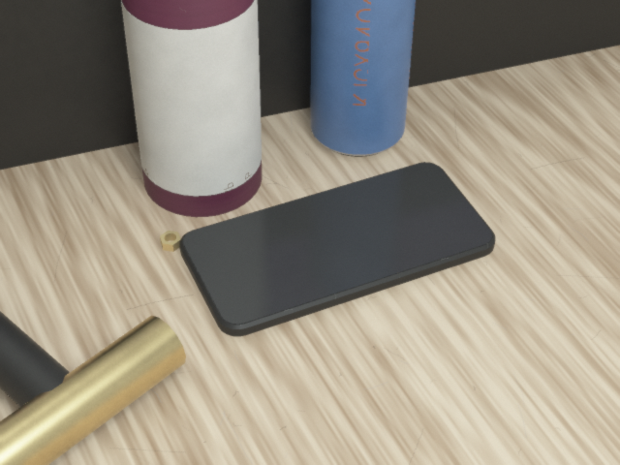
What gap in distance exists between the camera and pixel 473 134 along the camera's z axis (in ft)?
2.13

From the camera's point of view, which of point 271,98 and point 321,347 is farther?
point 271,98

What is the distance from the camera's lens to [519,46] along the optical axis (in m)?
0.69

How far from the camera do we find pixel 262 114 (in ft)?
2.16

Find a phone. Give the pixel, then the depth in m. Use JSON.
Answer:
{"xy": [333, 247], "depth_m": 0.573}

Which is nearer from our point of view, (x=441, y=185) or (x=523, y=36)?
(x=441, y=185)

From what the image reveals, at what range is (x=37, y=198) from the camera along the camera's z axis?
0.61 meters

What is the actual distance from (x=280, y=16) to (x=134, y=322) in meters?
0.18

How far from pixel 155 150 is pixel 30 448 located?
0.564 feet

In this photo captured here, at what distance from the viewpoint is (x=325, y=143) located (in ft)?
2.08

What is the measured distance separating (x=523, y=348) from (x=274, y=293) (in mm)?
120

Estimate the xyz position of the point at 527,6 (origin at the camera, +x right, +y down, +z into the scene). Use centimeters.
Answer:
(12.6, -13.1, 66.8)

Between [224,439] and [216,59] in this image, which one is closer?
[224,439]

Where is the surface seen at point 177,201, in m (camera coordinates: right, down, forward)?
(-0.068, -0.016, 0.594)

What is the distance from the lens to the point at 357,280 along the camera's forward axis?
1.826 ft

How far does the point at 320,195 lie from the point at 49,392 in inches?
7.26

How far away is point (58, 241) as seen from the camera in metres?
0.59

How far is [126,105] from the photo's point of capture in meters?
0.62
